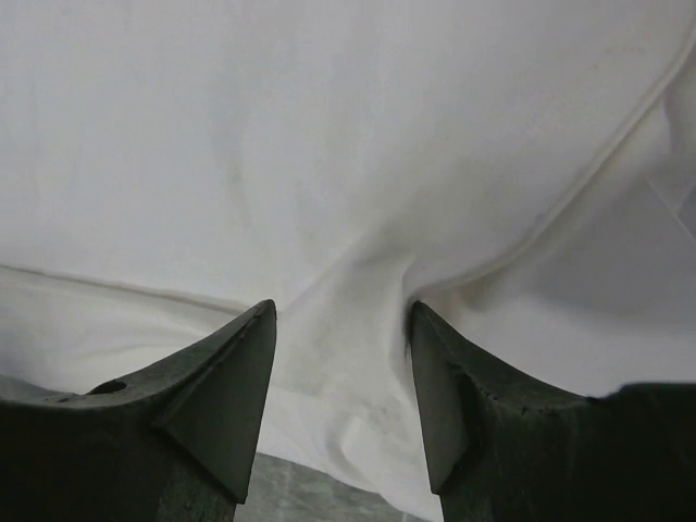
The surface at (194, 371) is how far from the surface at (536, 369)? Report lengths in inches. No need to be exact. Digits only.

5

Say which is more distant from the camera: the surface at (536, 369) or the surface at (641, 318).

surface at (536, 369)

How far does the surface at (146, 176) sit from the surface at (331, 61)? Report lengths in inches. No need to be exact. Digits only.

5

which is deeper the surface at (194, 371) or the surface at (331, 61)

surface at (331, 61)

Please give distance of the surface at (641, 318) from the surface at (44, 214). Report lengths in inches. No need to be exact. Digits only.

13

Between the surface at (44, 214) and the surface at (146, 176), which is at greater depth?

surface at (44, 214)

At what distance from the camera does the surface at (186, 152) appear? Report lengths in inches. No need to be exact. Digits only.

8

